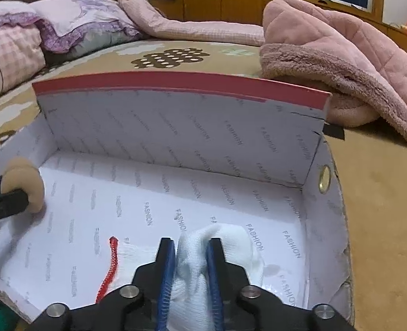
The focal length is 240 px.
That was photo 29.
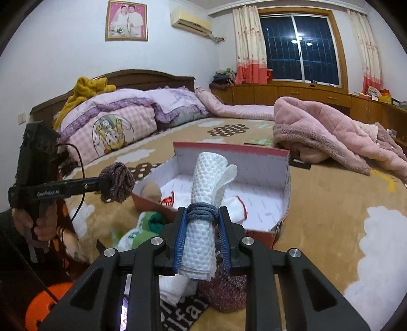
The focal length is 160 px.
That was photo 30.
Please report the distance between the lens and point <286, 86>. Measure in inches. About 69.5 in
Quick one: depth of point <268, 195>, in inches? About 11.2 in
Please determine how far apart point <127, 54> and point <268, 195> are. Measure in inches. About 75.0 in
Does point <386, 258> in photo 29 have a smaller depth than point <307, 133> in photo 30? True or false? True
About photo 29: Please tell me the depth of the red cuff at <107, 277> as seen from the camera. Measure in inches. About 5.2 in
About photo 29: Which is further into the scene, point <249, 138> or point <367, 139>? Point <367, 139>
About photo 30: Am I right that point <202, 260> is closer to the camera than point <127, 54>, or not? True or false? True
